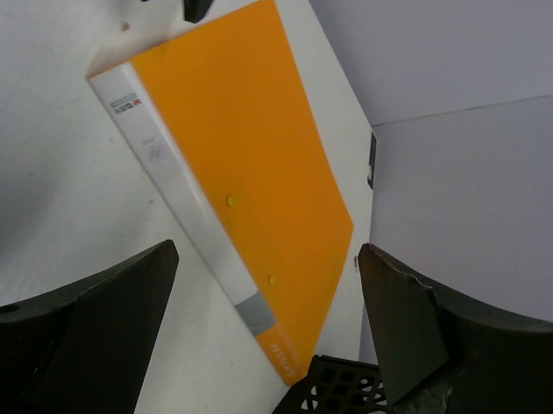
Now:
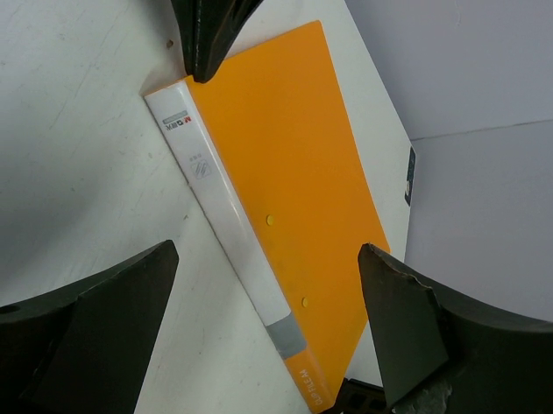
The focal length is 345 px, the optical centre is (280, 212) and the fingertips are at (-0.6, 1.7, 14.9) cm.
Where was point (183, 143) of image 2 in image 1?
[134, 126]
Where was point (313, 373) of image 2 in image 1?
[284, 347]
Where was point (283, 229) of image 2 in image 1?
[245, 210]
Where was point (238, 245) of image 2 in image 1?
[200, 227]
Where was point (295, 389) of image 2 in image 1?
[268, 364]
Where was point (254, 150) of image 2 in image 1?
[209, 134]
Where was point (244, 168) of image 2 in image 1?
[199, 151]
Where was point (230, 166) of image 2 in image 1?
[186, 149]
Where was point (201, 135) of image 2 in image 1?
[152, 117]
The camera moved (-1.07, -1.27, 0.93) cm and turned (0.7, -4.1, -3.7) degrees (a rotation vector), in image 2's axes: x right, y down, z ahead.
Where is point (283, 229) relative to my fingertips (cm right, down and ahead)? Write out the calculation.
Same point in image 1: (245, 210)
Lens distortion: small
With the camera's turn undone = (245, 210) rotated by (-0.7, 4.1, 3.7) degrees = (270, 213)
Shift in y = 213 - 229 = -16 px
Pixels from centre = 213 - 212 = 1 px
Depth = (focal length × move down - pixels from centre × move ahead) / shift = (345 × (-1.27) - 1 × 0.93) / (-16) = (-438.15 - 0.93) / (-16) = -439.08 / (-16) = 27.4 cm
Right of the camera = (x - centre x) × depth / focal length = (283 - 280) × 27.4 / 345 = 0.2 cm
Down from the camera = (y - centre y) × depth / focal length = (229 - 212) × 27.4 / 345 = 1.4 cm
From the fingertips = (right, down, depth) - fingertips = (0.2, 1.4, 27.4) - (-0.6, 1.7, 14.9) = (0.8, -0.3, 12.5) cm
Is that point where the fingertips would close? no
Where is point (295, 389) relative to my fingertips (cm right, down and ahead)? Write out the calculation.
Same point in image 1: (268, 364)
Lens distortion: small, but the point shifts too little to triangulate reliably
Depth by eye ≈ 30.1 cm
Right of the camera ≈ 1.3 cm
Down from the camera ≈ 15.7 cm
From the fingertips = (right, down, depth) - fingertips = (1.3, 15.7, 30.1) - (-0.6, 1.7, 14.9) = (1.9, 14.0, 15.2) cm
Is that point where the fingertips would close? no
